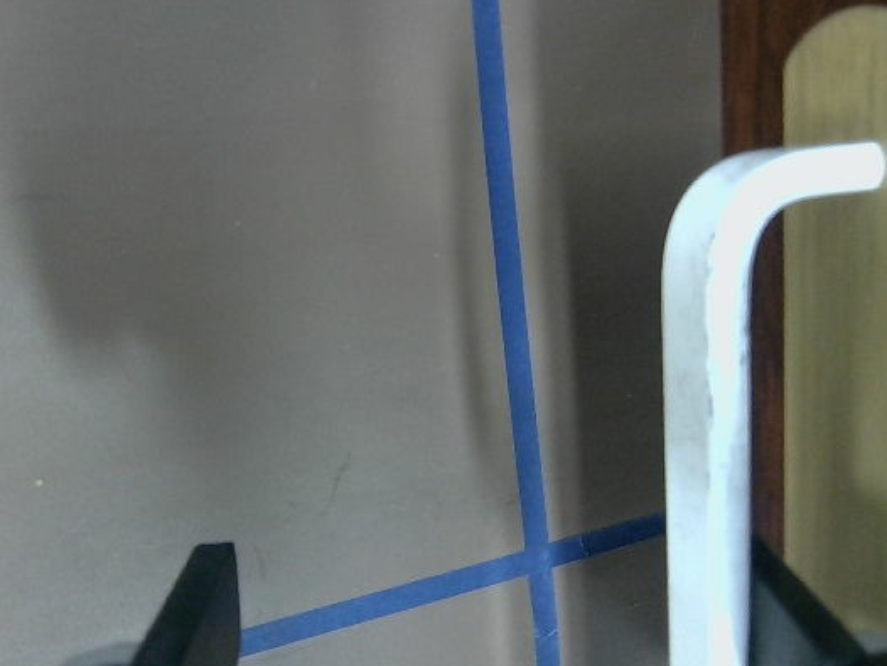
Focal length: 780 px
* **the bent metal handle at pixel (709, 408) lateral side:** right
